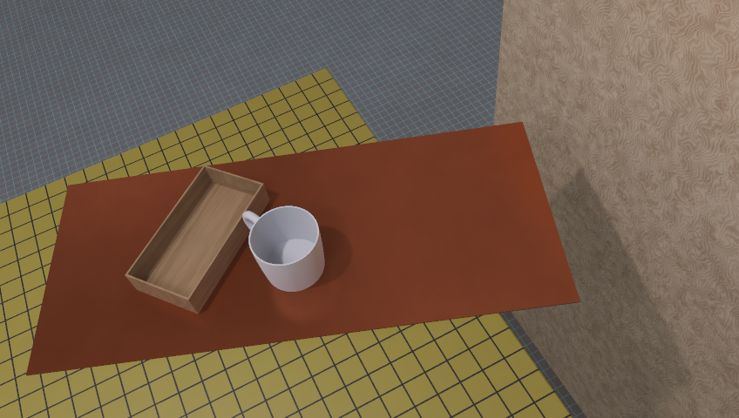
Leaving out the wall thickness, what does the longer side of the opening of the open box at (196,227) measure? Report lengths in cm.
17.0 cm
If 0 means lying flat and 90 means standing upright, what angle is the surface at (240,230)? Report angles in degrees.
90°
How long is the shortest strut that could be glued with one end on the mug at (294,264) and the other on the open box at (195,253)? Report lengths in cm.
0.5 cm
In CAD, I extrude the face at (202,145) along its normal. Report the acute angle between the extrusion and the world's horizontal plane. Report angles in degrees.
90°
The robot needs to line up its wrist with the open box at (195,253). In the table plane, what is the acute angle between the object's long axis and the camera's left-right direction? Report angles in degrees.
66°
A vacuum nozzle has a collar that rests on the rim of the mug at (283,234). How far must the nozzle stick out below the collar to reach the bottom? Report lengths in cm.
6.3 cm
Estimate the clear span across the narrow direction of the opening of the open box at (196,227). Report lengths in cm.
8.6 cm
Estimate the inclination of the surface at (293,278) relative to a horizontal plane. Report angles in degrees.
87°
